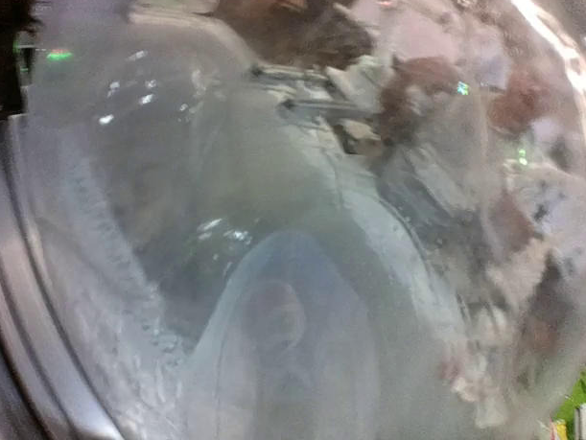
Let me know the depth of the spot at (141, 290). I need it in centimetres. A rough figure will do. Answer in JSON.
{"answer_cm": 24}
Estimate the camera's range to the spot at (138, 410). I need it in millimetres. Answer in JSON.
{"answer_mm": 187}
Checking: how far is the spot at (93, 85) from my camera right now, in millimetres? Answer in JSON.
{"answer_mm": 330}
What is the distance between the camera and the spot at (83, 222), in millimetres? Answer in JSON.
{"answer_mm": 241}
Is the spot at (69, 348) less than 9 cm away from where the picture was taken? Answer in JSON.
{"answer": false}
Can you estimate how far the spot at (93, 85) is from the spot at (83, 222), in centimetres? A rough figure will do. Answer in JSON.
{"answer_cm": 20}
